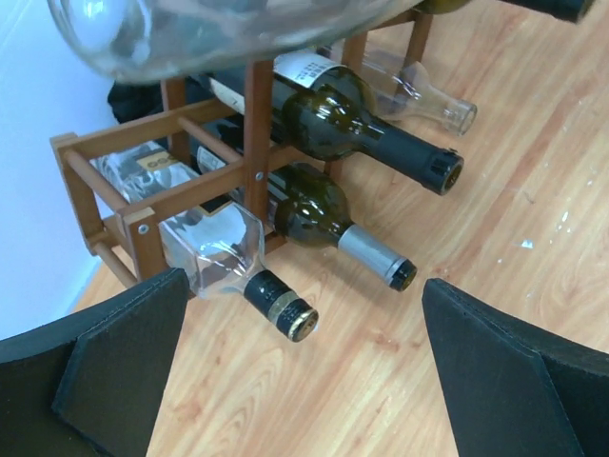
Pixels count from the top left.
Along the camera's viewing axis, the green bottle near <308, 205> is 38.1 centimeters out.
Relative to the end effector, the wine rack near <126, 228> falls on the left.
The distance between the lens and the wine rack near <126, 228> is 27.7 centimeters.
